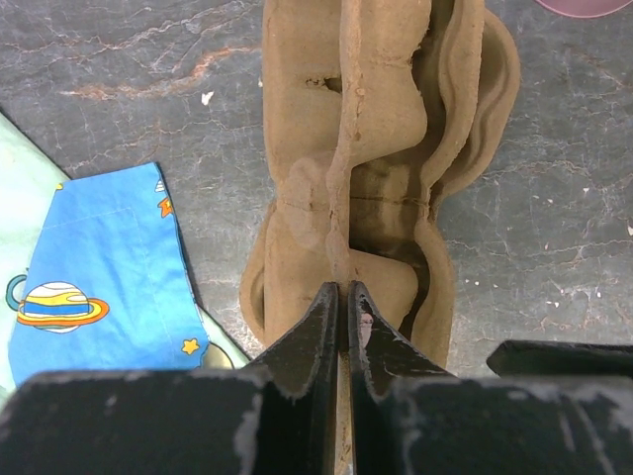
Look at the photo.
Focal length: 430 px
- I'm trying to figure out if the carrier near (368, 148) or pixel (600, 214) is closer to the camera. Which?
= carrier near (368, 148)
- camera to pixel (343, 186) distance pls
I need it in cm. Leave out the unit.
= 14.8
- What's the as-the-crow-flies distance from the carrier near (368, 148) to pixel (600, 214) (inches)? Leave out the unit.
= 9.1
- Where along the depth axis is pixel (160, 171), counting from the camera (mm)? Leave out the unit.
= 308
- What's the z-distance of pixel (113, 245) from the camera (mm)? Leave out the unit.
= 309
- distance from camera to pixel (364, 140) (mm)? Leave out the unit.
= 145
